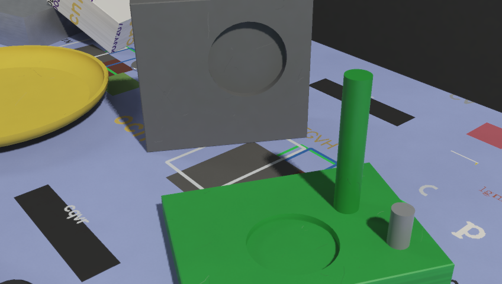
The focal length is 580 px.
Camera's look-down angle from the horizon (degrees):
30
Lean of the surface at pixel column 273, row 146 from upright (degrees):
90
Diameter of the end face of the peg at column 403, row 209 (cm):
1
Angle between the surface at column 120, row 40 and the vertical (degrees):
27
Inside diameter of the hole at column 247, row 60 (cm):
4
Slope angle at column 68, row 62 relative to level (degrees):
38
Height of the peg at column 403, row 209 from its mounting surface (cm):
2
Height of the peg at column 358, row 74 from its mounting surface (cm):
7
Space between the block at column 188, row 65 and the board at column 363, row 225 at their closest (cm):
5
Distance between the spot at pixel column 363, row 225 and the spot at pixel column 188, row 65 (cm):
13
